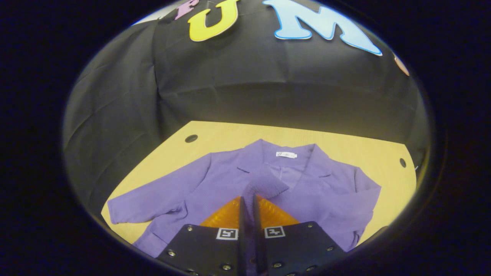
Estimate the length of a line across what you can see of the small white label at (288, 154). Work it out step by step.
True size ≈ 5.5 cm
Opposite edges: (275, 153), (297, 156)
Size in pixels = √((297 − 275)² + (156 − 153)²) = 22 px
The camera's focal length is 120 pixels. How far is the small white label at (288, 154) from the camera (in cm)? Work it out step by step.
Depth = focal length × true size / size in pixels = 120 × 5.5 / 22 = 30.0 cm
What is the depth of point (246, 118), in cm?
46.3
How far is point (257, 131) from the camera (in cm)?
42.4
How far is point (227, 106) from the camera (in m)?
0.464
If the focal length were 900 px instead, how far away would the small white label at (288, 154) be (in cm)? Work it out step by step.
Depth = focal length × true size / size in pixels = 900 × 5.5 / 22 = 225.0 cm
